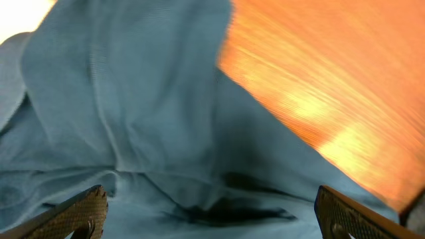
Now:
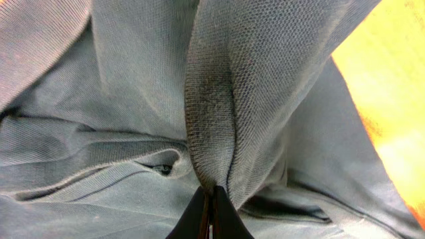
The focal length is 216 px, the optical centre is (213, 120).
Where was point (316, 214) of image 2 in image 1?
[281, 214]
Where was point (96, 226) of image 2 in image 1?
out of view
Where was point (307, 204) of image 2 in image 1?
[265, 205]
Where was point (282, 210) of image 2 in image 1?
[246, 217]
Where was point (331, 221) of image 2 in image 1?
[297, 218]
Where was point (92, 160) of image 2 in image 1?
[43, 194]
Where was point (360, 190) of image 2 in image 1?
[310, 182]
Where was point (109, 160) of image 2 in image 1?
[57, 191]
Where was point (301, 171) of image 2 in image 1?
[247, 175]
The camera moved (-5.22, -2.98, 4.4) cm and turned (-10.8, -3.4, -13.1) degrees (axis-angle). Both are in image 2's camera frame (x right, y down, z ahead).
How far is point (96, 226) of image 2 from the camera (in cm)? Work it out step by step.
Match in image 1: out of view, so can't triangulate
Estimated depth ≈ 21.0 cm
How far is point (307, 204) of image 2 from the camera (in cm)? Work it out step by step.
Match in image 1: (265, 205)
Lens distortion: small
Corrected for the turn = (265, 205) rotated by (10.8, 3.4, 13.1) degrees = (260, 172)
Parallax in x = 260 − 307 = -47 px
Pixels from centre = 260 − 213 = 47 px
Depth = (focal length × move right − pixels from centre × move ahead) / parallax = (216 × (-5.22) − 47 × 4.4) / (-47) = (-1127.52 − 206.8) / (-47) = -1334.32 / (-47) = 28.4 cm
